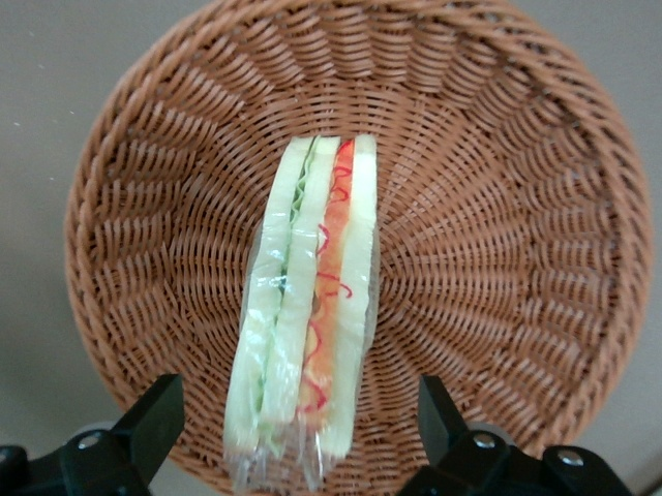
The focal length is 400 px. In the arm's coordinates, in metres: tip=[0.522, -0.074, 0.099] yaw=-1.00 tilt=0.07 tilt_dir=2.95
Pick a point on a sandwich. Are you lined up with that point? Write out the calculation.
Sandwich: at (304, 311)
Spot straight below the gripper: (304, 381)
Error right in the image ≈ 0.001 m
Error up in the image ≈ 0.031 m
Image right, in the arm's axes = (cos(yaw), sin(yaw)) = (cos(-1.00), sin(-1.00)) = (0.540, -0.841)
Image up, in the arm's axes = (-sin(yaw), cos(yaw)) = (0.841, 0.540)
Move = error right × image right + error up × image up = 0.001 × (0.540, -0.841) + 0.031 × (0.841, 0.540) = (0.027, 0.016) m
Target = tip + move = (0.522, -0.074) + (0.027, 0.016) = (0.549, -0.058) m
Distance to move = √(0.027² + 0.016²) = 0.031 m
Lined up (within 0.02 m)? 0.031 ≥ 0.02, so no
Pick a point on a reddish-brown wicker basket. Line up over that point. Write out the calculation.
Reddish-brown wicker basket: at (497, 206)
Spot straight below the gripper: (304, 381)
Error right in the image ≈ 0.102 m
Error up in the image ≈ 0.063 m
Image right, in the arm's axes = (cos(yaw), sin(yaw)) = (cos(-1.00), sin(-1.00)) = (0.540, -0.841)
Image up, in the arm's axes = (-sin(yaw), cos(yaw)) = (0.841, 0.540)
Move = error right × image right + error up × image up = 0.102 × (0.540, -0.841) + 0.063 × (0.841, 0.540) = (0.108, -0.052) m
Target = tip + move = (0.522, -0.074) + (0.108, -0.052) = (0.630, -0.126) m
Distance to move = √(0.108² + (-0.052)²) = 0.120 m
Already lined up (within 0.02 m)? 0.120 ≥ 0.02, so no
